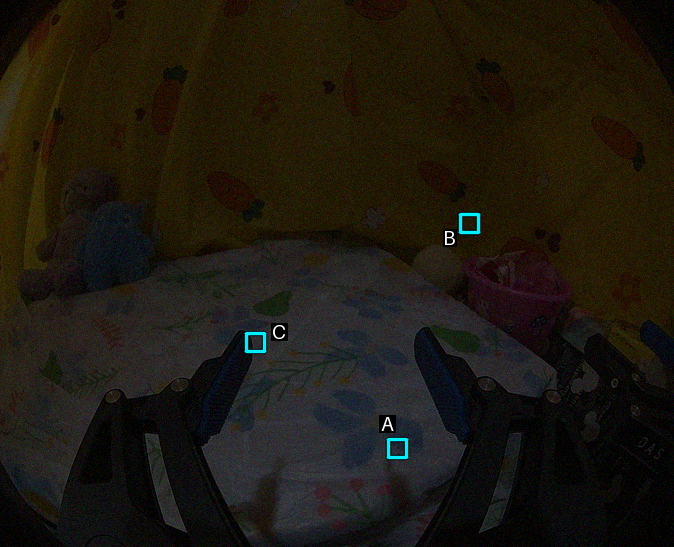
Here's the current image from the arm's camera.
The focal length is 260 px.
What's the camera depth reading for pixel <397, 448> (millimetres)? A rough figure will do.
177 mm, roughly.
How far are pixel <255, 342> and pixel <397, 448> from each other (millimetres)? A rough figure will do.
214 mm
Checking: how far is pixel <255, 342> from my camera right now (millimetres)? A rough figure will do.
311 mm or so.
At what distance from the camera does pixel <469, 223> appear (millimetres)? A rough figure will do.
It's about 688 mm away.
